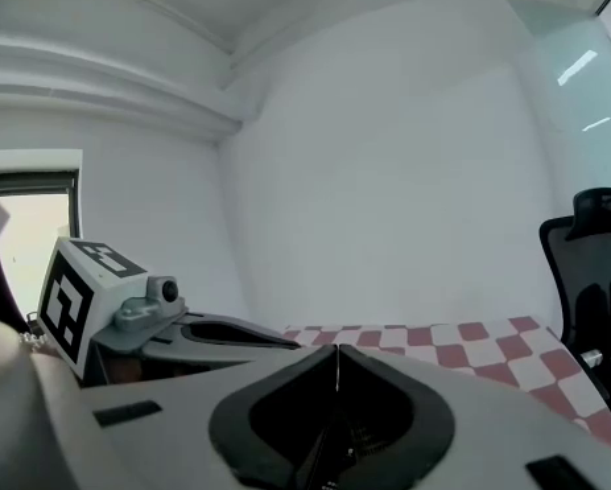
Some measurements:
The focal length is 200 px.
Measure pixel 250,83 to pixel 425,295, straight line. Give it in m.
1.935 m.

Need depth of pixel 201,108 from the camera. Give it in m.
1.166 m.

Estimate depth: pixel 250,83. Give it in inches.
52.0 in.

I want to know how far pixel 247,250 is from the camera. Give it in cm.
154.0 cm.

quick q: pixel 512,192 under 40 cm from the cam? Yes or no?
No.

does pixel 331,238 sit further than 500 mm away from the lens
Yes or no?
Yes.

